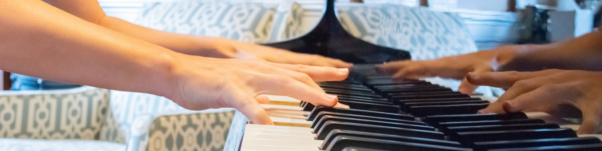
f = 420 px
Looking at this photo, what's the depth of the spot at column 3, row 2? 31.2 cm
Looking at this photo, what's the depth of the spot at column 131, row 49? 35.0 cm
Looking at this photo, what's the depth of the white piano key at column 279, row 132? 30.5 cm
Looking at this photo, what's the depth of the black piano key at column 375, row 129? 29.7 cm
Looking at this photo, what's the depth of the spot at column 29, row 38? 31.4 cm
Looking at this photo, what's the depth of the spot at column 570, row 59? 25.7 cm
